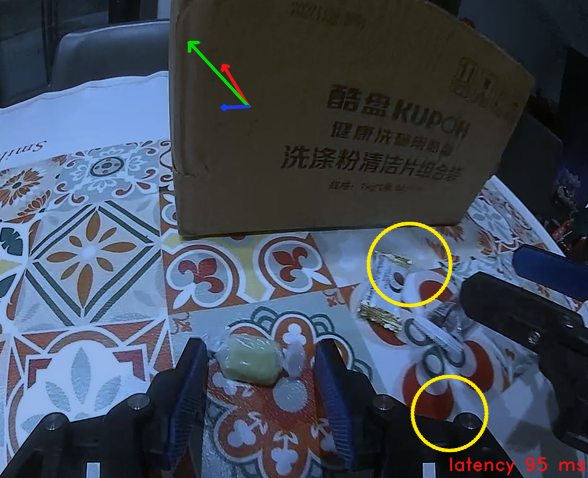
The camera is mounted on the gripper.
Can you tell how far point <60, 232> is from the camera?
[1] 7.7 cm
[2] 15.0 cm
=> 2
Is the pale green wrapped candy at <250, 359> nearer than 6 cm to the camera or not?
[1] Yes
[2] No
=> 2
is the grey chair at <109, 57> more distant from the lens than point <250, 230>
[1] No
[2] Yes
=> 2
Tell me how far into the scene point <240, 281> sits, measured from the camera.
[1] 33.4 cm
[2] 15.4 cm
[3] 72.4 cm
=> 2
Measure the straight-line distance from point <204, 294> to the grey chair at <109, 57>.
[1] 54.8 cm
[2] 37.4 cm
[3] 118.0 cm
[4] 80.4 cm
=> 1
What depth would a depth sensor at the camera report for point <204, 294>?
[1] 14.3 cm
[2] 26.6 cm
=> 1
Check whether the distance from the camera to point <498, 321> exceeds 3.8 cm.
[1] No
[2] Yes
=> 2
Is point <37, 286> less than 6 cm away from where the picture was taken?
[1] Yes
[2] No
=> 2
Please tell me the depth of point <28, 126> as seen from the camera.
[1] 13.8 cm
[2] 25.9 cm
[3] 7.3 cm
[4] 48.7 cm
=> 2
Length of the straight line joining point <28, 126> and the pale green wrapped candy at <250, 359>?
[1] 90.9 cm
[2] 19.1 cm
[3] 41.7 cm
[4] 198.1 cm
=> 3
